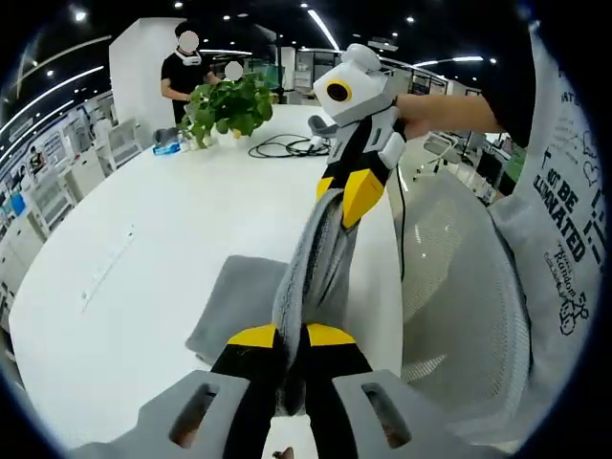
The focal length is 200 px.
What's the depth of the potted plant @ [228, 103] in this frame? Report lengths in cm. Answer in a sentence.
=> Relative to the camera, the potted plant @ [228, 103] sits at a depth of 56.4cm.
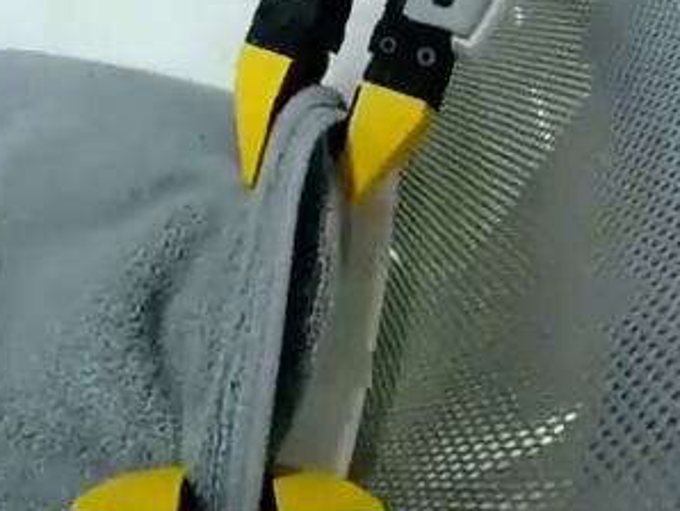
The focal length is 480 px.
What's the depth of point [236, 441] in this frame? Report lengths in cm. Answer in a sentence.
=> Relative to the camera, point [236, 441] sits at a depth of 9.7cm.
